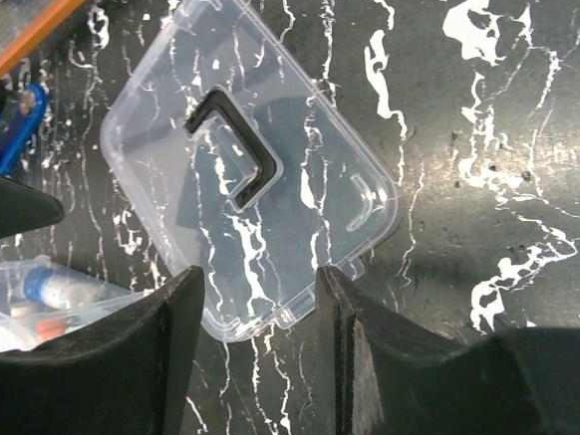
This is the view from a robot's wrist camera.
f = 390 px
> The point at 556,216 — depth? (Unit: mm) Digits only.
198
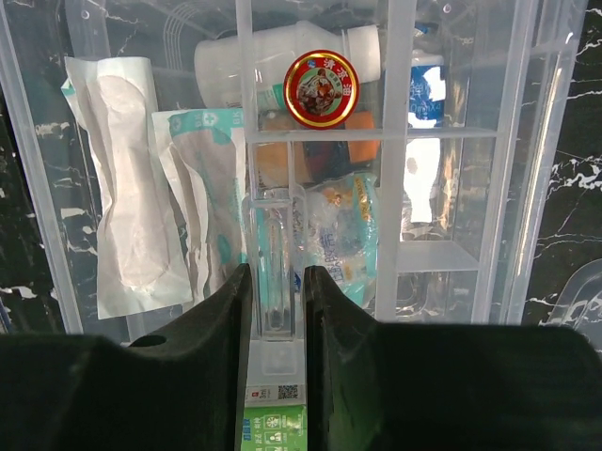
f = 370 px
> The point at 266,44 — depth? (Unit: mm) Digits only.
193
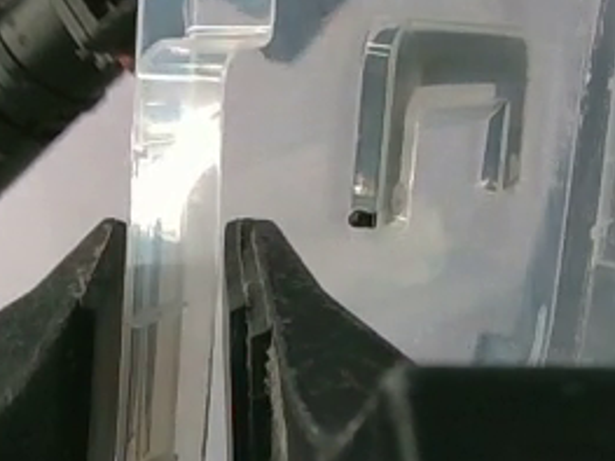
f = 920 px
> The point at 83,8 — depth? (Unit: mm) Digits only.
282
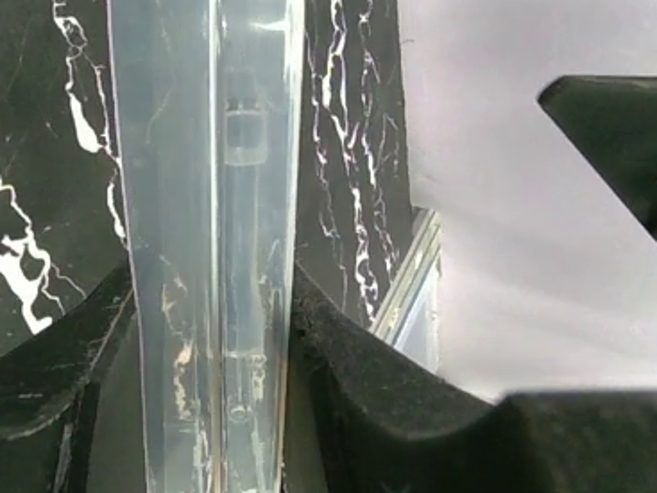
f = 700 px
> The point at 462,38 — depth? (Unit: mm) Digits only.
599
